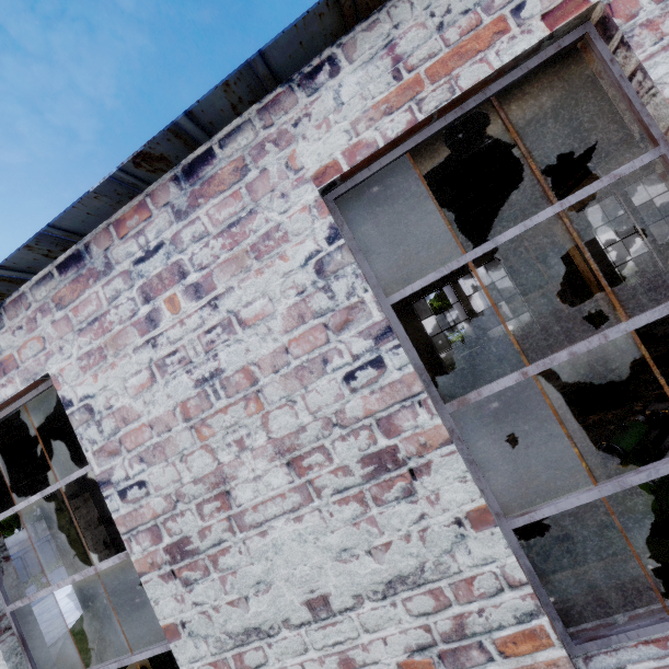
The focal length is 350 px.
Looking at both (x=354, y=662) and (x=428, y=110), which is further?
(x=354, y=662)

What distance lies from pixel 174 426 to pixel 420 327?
40.7ft

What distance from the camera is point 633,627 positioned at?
6.38 ft

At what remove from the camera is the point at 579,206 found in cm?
876

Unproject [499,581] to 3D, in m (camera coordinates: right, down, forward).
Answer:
(0.96, 1.43, 1.99)

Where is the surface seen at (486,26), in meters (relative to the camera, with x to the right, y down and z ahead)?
(0.84, -1.69, 1.94)

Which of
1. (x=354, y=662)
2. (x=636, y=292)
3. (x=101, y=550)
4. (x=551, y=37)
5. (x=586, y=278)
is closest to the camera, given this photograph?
(x=551, y=37)

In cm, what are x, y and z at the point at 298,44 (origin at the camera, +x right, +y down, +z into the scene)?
(-21, -168, 206)

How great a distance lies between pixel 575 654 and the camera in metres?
2.01

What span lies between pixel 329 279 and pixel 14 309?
8.73 feet

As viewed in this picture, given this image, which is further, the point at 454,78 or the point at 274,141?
the point at 274,141

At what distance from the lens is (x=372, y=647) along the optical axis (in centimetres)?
220

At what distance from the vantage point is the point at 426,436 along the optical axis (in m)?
2.08

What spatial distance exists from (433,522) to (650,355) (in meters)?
9.35

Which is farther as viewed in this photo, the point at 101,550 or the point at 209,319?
the point at 101,550

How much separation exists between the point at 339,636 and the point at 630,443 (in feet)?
9.04

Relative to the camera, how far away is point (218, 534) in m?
2.46

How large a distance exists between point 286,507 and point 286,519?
0.08 m

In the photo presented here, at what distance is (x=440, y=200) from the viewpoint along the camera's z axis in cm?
475

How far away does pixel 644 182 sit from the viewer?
66.4 ft

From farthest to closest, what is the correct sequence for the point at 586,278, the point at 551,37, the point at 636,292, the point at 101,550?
1. the point at 636,292
2. the point at 586,278
3. the point at 101,550
4. the point at 551,37

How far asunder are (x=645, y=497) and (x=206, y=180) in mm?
4146

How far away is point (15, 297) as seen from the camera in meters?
2.89
